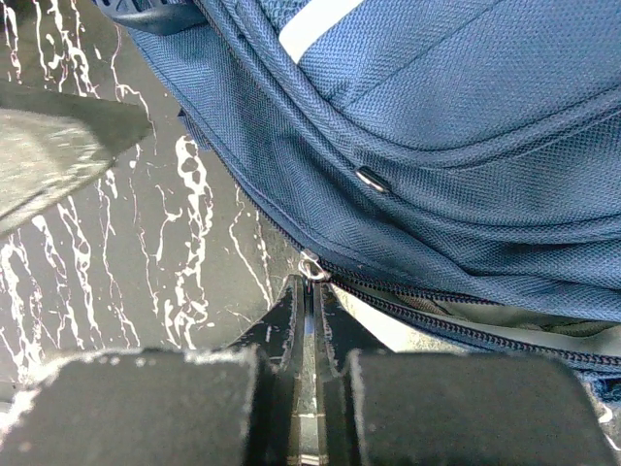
The camera sees the spot at (437, 355) at a depth of 3.5 centimetres.
In this image, the depth of the spot at (280, 181) is roughly 14.3 centimetres.
Between the spot at (147, 67) and the spot at (605, 348), the one closer to the camera is the spot at (605, 348).
